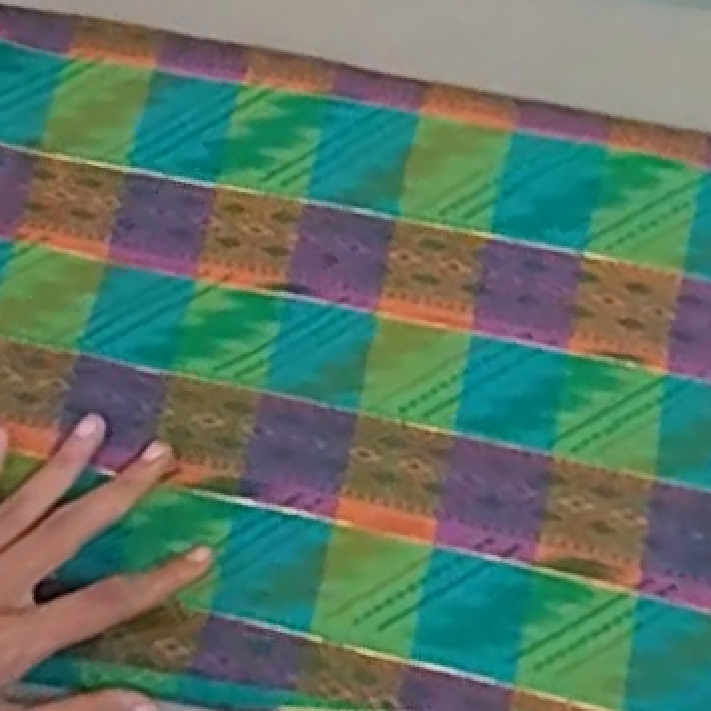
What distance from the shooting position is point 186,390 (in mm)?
564

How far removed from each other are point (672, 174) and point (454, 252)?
0.104m

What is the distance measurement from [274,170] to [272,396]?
10.6 centimetres

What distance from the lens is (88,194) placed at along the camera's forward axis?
585 mm

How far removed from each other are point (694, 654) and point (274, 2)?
36.2 cm

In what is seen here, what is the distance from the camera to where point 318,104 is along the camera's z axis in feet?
1.933

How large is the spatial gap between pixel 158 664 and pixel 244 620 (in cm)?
3.9

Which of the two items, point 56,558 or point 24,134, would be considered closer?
point 56,558

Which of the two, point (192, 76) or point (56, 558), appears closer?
point (56, 558)

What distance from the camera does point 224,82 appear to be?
592 mm

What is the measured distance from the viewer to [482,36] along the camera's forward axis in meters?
0.624

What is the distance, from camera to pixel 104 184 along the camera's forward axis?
1.922 ft

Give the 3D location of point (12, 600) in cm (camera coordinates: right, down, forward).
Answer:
(-13.8, 9.8, 51.4)

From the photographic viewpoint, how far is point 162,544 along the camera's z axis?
54.6 centimetres

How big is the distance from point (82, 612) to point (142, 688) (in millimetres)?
47

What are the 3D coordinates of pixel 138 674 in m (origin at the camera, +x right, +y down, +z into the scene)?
(-0.090, 0.131, 0.533)

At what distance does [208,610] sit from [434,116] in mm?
241

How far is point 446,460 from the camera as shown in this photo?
1.824ft

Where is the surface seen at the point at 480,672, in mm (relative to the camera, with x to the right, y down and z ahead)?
(50, 128, 530)

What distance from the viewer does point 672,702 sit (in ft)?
1.719
